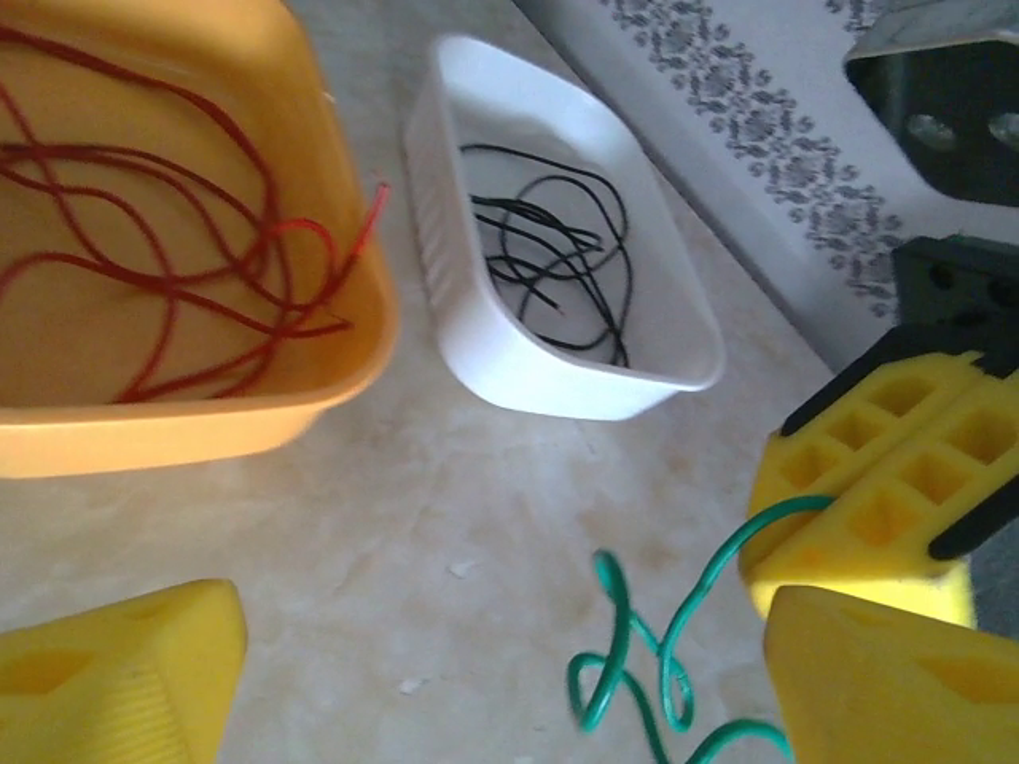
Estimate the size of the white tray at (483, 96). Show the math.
True size ≈ 24.4 cm
Opposite edges: (457, 37), (611, 419)
Size in pixels = √((611 − 457)² + (419 − 37)²) = 412 px
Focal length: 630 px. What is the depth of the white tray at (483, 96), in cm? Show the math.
Distance from the camera = focal length × true size ÷ size in pixels = 630 × 24.4 ÷ 412 = 37.3 cm
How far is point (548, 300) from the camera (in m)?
0.381
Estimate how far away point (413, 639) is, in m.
0.243
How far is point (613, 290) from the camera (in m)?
0.420
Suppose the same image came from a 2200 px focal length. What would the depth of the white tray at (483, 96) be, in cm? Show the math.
Distance from the camera = focal length × true size ÷ size in pixels = 2200 × 24.4 ÷ 412 = 130.3 cm
